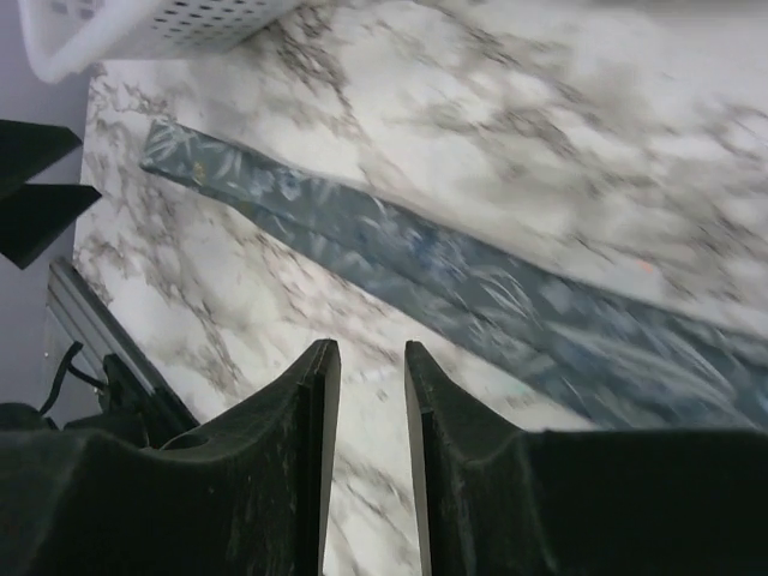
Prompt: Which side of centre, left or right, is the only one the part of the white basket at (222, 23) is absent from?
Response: Right

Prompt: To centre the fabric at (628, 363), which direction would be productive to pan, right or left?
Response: Right

